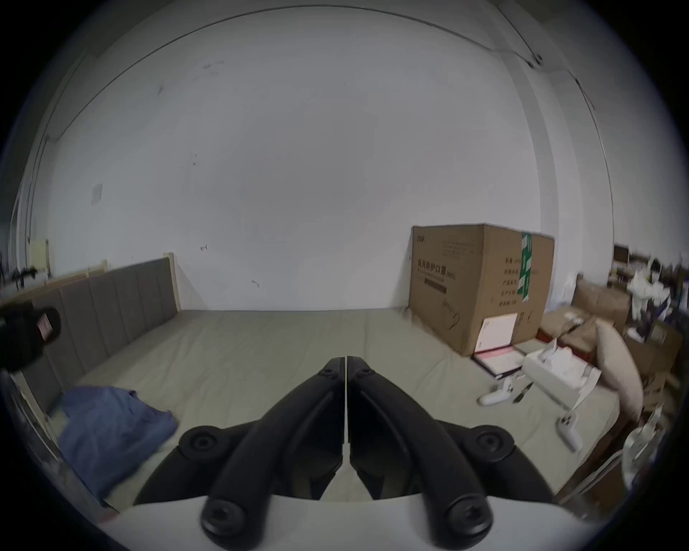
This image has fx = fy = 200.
> Pick the nearer of the spot at pixel (257, 354) and the spot at pixel (458, 199). Use a full sentence.
Between the spot at pixel (257, 354) and the spot at pixel (458, 199), the one that comes first in depth is the spot at pixel (257, 354).
> In this image, is the spot at pixel (303, 370) over 0.99 metres away from the camera? Write 1 for yes and 0 for no.
0
> Looking at this photo, is the spot at pixel (475, 411) or the spot at pixel (187, 185) farther from where the picture was taken? Use a full sentence.
Depth comparison of the spot at pixel (475, 411) and the spot at pixel (187, 185): the farther is the spot at pixel (187, 185).
> For this image, determine the depth of the spot at pixel (343, 232). Use a full sentence.
From where the picture was taken, the spot at pixel (343, 232) is about 1.111 metres away.
